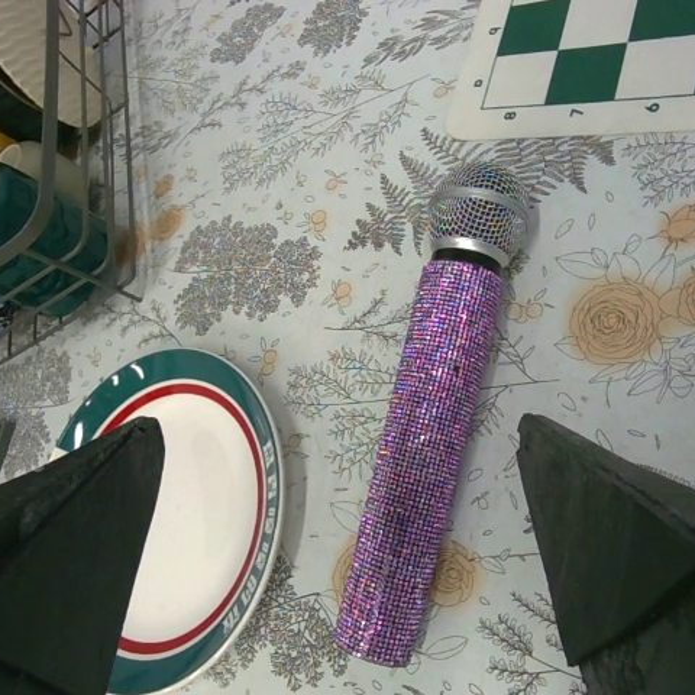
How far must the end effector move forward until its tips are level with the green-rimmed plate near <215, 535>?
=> 7.0 centimetres
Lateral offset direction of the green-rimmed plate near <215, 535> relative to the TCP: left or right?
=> left
